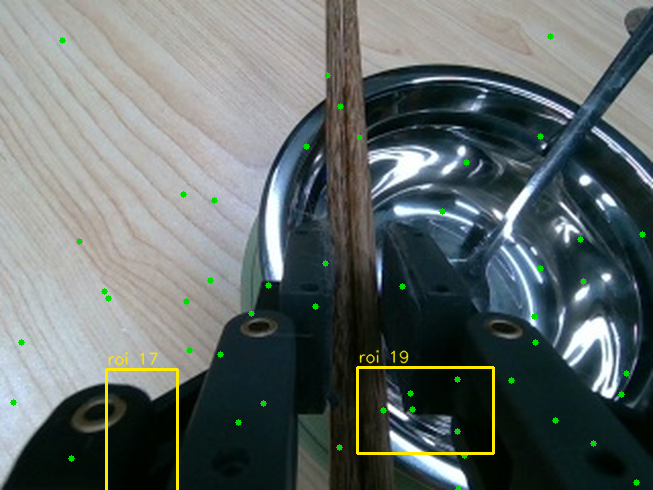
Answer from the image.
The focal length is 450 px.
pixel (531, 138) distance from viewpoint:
162 mm
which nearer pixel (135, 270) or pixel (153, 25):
pixel (135, 270)
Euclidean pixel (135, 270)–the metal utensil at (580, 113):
167 mm
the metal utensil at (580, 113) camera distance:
153 mm
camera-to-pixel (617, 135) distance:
153 mm
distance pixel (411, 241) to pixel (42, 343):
129 mm
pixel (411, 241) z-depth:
93 mm
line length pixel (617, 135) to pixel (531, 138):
27 mm
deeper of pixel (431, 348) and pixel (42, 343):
pixel (42, 343)
